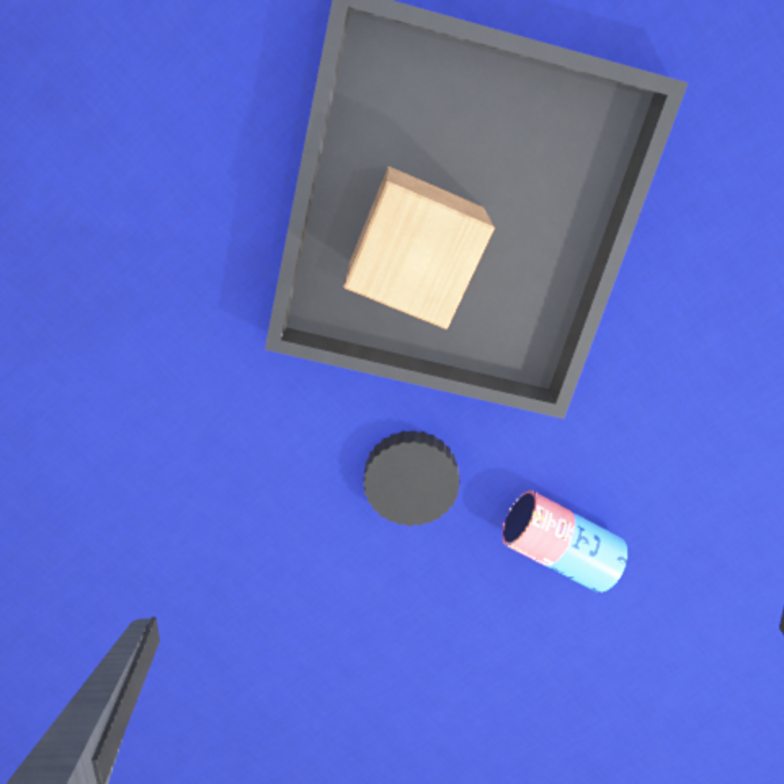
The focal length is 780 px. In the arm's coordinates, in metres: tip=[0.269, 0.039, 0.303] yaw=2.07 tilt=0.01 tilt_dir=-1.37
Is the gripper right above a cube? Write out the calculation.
Cube: at (418, 249)
Going straight down, the gripper lands at: (422, 241)
Gap right in the image ≈ -0.002 m
Gap up in the image ≈ -0.004 m
Image right, in the arm's axes = (cos(yaw), sin(yaw)) = (cos(2.07), sin(2.07)) = (-0.479, 0.878)
Image up, in the arm's axes = (-sin(yaw), cos(yaw)) = (-0.878, -0.479)
Move = gap right × image right + gap up × image up = -0.002 × (-0.479, 0.878) + (-0.004) × (-0.878, -0.479) = (0.004, 0.000) m
Goal = tip + move = (0.269, 0.039) + (0.004, 0.000) = (0.273, 0.039) m
Distance to move = √(0.004² + 0.000²) = 0.004 m
Lined up (within 0.02 m)? 0.004 < 0.02, so yes
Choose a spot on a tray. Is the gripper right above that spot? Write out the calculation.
Tray: at (492, 154)
Going straight down, the gripper lands at: (422, 241)
Gap right in the image ≈ 0.033 m
Gap up in the image ≈ 0.030 m
Image right, in the arm's axes = (cos(yaw), sin(yaw)) = (cos(2.07), sin(2.07)) = (-0.479, 0.878)
Image up, in the arm's axes = (-sin(yaw), cos(yaw)) = (-0.878, -0.479)
Move = gap right × image right + gap up × image up = 0.033 × (-0.479, 0.878) + 0.030 × (-0.878, -0.479) = (-0.042, 0.015) m
Goal = tip + move = (0.269, 0.039) + (-0.042, 0.015) = (0.227, 0.054) m
Distance to move = √((-0.042)² + 0.015²) = 0.045 m
Lined up (within 0.02 m)? 0.045 ≥ 0.02, so no
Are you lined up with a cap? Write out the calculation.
Cap: at (412, 477)
Going straight down, the gripper lands at: (422, 241)
Gap right in the image ≈ -0.005 m
Gap up in the image ≈ -0.136 m
Image right, in the arm's axes = (cos(yaw), sin(yaw)) = (cos(2.07), sin(2.07)) = (-0.479, 0.878)
Image up, in the arm's axes = (-sin(yaw), cos(yaw)) = (-0.878, -0.479)
Move = gap right × image right + gap up × image up = -0.005 × (-0.479, 0.878) + (-0.136) × (-0.878, -0.479) = (0.122, 0.061) m
Goal = tip + move = (0.269, 0.039) + (0.122, 0.061) = (0.391, 0.100) m
Distance to move = √(0.122² + 0.061²) = 0.136 m
Lined up (within 0.02 m)? 0.136 ≥ 0.02, so no
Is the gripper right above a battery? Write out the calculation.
Battery: at (564, 541)
Going straight down, the gripper lands at: (422, 241)
Gap right in the image ≈ 0.076 m
Gap up in the image ≈ -0.166 m
Image right, in the arm's axes = (cos(yaw), sin(yaw)) = (cos(2.07), sin(2.07)) = (-0.479, 0.878)
Image up, in the arm's axes = (-sin(yaw), cos(yaw)) = (-0.878, -0.479)
Move = gap right × image right + gap up × image up = 0.076 × (-0.479, 0.878) + (-0.166) × (-0.878, -0.479) = (0.109, 0.146) m
Goal = tip + move = (0.269, 0.039) + (0.109, 0.146) = (0.378, 0.185) m
Distance to move = √(0.109² + 0.146²) = 0.182 m
Lined up (within 0.02 m)? 0.182 ≥ 0.02, so no
